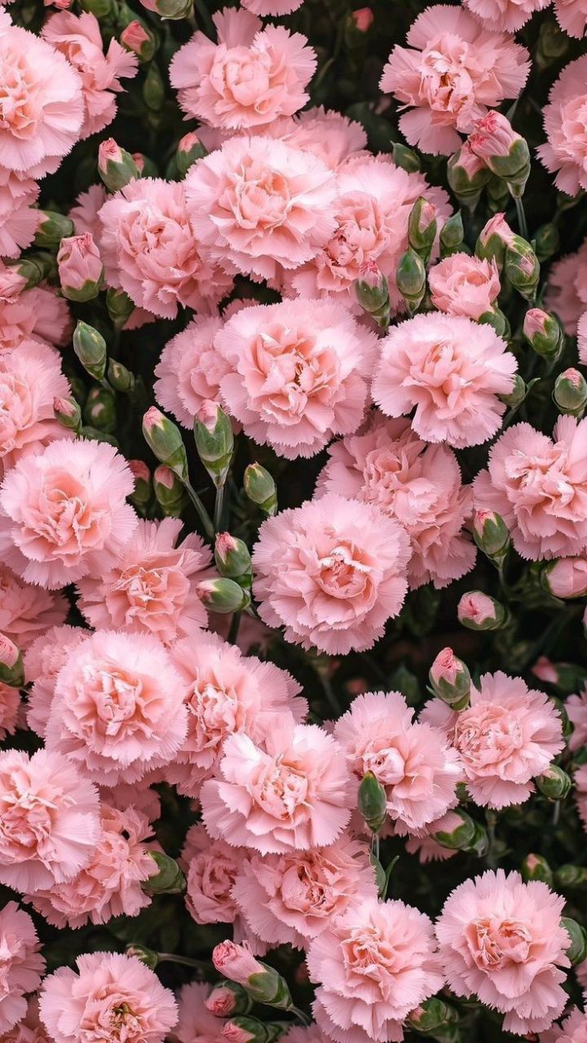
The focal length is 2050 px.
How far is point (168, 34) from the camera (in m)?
0.76
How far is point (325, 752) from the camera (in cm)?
67.6
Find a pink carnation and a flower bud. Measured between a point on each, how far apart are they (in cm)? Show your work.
Pink carnation: pixel (408, 494), depth ≈ 69.6 cm
Flower bud: pixel (214, 440), depth ≈ 68.4 cm
Offset across the image ≈ 6.8 cm
Depth offset = 69.6 - 68.4 = 1.2 cm
Distance = sqrt(offset across the image^2 + depth offset^2) = sqrt(6.8^2 + 1.2^2) = 6.9 cm
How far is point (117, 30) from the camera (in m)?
0.76
